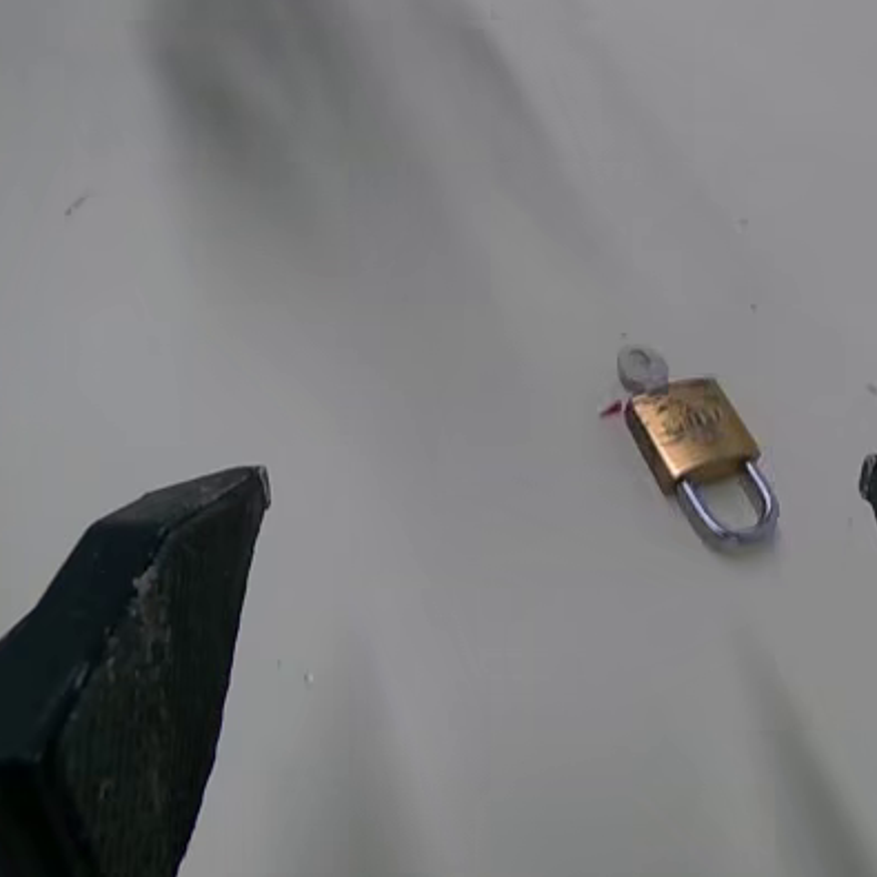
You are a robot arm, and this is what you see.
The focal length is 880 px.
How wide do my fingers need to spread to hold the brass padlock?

I'd put it at 2.4 cm.

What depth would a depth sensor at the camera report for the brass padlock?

19.7 cm.

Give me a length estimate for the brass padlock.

4.0 cm, roughly.

